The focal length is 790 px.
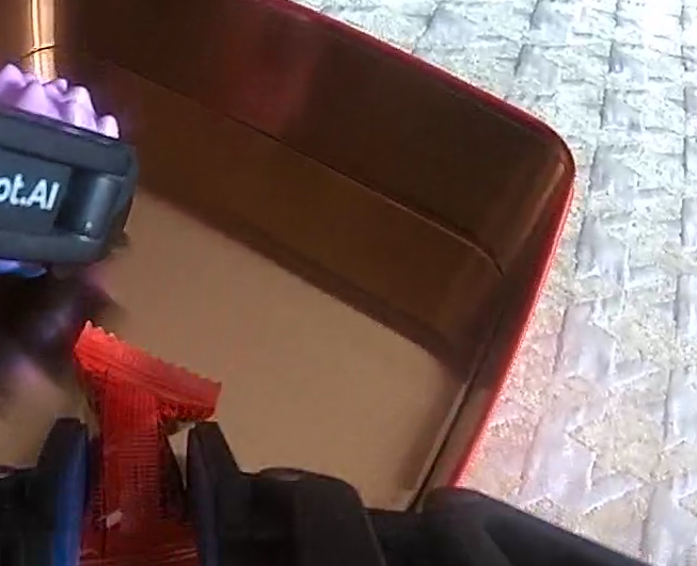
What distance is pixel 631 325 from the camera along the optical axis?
0.865ft

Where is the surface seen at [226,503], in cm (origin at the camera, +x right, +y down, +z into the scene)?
(-1.5, 3.0, 10.3)

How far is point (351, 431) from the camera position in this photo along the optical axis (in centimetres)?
21.0

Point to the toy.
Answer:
(30, 96)

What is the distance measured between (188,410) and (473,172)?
12.3 cm

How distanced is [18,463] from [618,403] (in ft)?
0.584

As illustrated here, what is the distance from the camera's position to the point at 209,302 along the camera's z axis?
0.730ft

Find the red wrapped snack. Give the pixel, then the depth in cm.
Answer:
[142,432], 13.3 cm

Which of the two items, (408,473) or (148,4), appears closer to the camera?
(408,473)

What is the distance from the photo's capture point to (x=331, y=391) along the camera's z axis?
215mm

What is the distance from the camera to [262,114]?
25.1 centimetres

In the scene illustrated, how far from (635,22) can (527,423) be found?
26.7cm

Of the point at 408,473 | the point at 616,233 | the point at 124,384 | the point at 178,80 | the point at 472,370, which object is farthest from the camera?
the point at 616,233

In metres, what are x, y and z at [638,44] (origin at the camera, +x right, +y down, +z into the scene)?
(0.158, -0.120, 0.387)

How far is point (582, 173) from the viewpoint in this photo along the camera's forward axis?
12.06 inches

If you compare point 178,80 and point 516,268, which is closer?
point 516,268

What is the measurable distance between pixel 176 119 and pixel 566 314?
14.4 cm

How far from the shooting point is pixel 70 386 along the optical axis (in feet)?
0.647

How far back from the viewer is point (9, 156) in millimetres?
89
